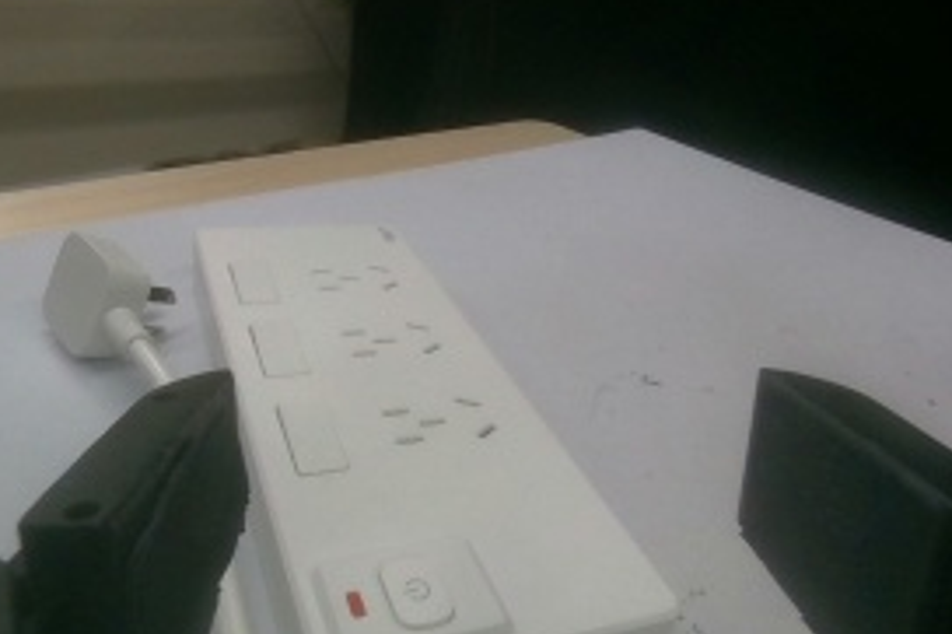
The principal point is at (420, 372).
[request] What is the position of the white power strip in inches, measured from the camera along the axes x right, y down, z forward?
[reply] (0.4, 1.8, 6.8)
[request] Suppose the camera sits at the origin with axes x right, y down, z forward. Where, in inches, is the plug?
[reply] (-4.2, -1.0, 9.9)
